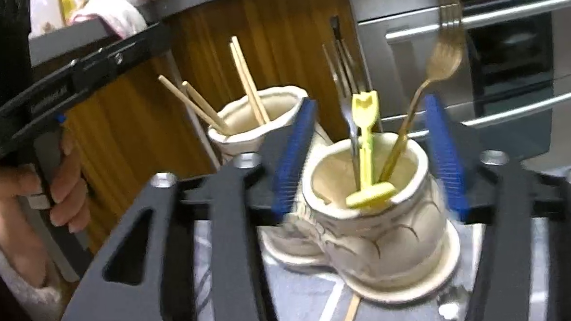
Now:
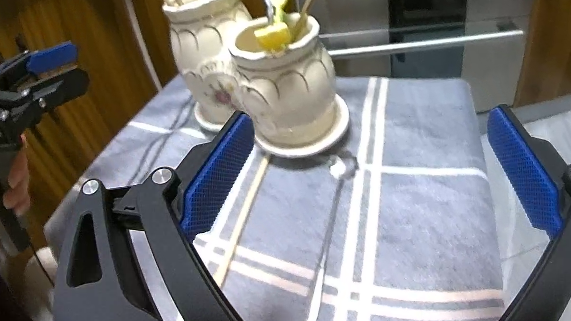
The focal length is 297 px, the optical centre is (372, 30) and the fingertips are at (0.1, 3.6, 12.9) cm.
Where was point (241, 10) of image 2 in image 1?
[315, 133]
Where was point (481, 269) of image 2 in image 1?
out of view
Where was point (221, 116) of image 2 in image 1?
[295, 247]
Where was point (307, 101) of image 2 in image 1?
[415, 250]
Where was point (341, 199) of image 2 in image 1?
out of view
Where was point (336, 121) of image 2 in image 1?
[446, 257]
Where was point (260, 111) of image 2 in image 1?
[352, 266]
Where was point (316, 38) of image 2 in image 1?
[425, 177]
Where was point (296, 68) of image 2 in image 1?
[402, 222]
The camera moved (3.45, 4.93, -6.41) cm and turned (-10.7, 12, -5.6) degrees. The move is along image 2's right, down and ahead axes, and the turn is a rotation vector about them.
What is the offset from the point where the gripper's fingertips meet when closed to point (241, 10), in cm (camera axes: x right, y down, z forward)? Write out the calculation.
Same point in image 1: (315, 133)
Lens distortion: too large to triangulate
Estimated depth ~ 26.5 cm
Right of the camera ~ -12.6 cm
Down from the camera ~ -1.9 cm
From the fingertips = (right, down, depth) - fingertips = (-12.6, -1.9, 26.5) - (0.1, 3.6, 12.9) = (-12.7, -5.5, 13.6) cm
Between the fingers? no
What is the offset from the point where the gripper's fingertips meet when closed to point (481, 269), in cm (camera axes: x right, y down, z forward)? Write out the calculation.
Same point in image 1: out of view, so can't triangulate
Estimated depth ~ 14.5 cm
Right of the camera ~ 7.5 cm
Down from the camera ~ 16.5 cm
From the fingertips = (right, down, depth) - fingertips = (7.5, 16.5, 14.5) - (0.1, 3.6, 12.9) = (7.4, 12.9, 1.6) cm
Between the fingers? no
